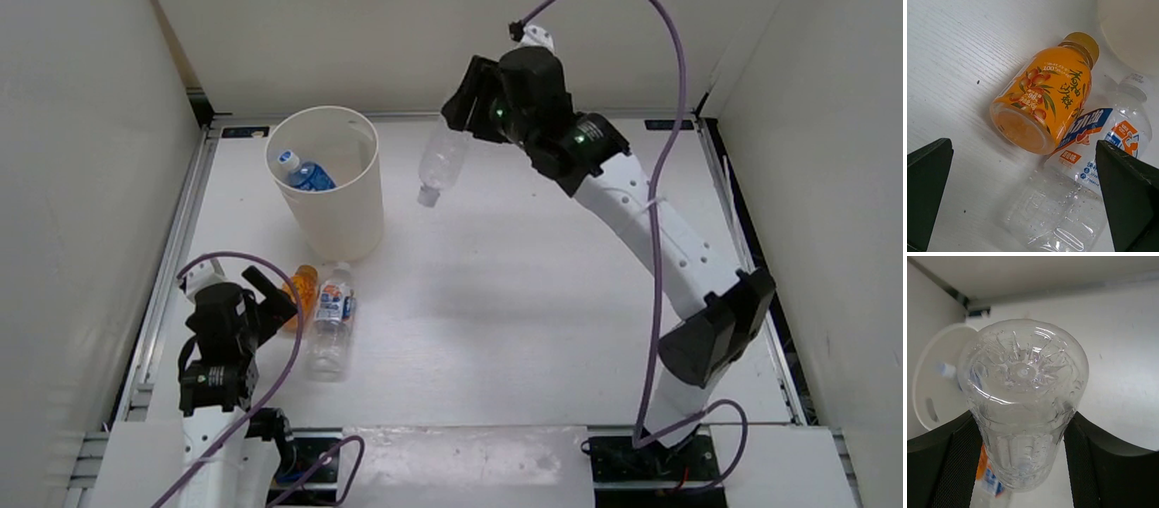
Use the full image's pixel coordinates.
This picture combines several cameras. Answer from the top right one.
Looking at the image, is the orange bottle seen at x=1047, y=100 situated on the gripper's left or right? Reply in plain English. Answer: The lateral correction needed for the orange bottle seen at x=1047, y=100 is to the right.
distance gripper fingertips→the white-blue-red label bottle seen at x=1090, y=174? Reply in plain English. Answer: Right now, the white-blue-red label bottle seen at x=1090, y=174 is 0.089 metres from the gripper tips.
Along the gripper's pointing direction, how far is the fingertip plane from the orange bottle seen at x=1047, y=100? Reply in plain English. Answer: Moving straight along its axis, the tool tip reaches the level of the orange bottle seen at x=1047, y=100 after 0.048 metres.
